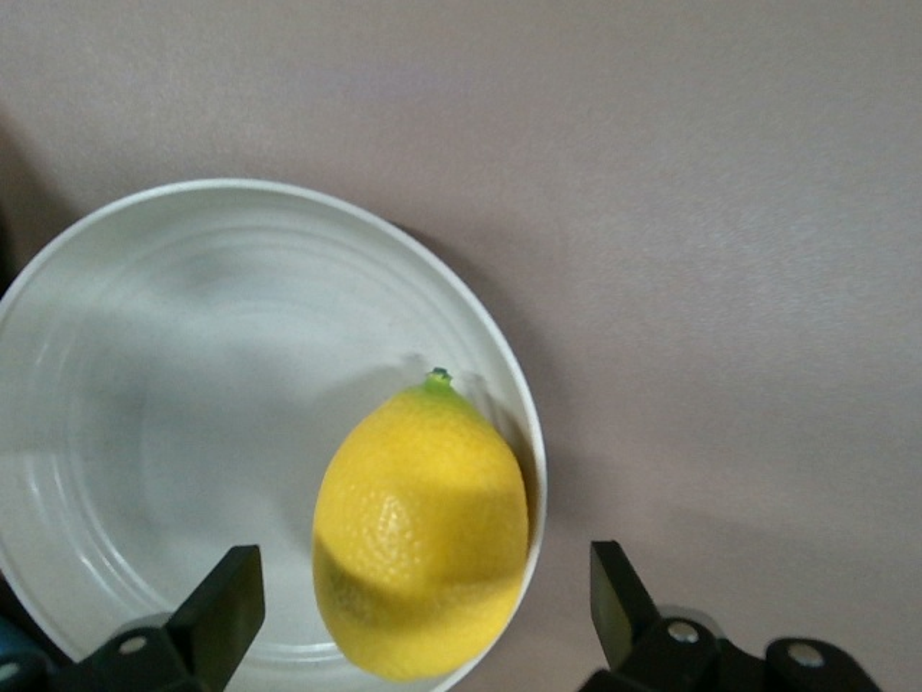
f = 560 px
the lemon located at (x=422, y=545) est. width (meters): 0.070
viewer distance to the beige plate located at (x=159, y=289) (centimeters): 19.2
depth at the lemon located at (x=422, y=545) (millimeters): 145
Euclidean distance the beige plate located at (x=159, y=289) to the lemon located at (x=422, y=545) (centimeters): 12.8
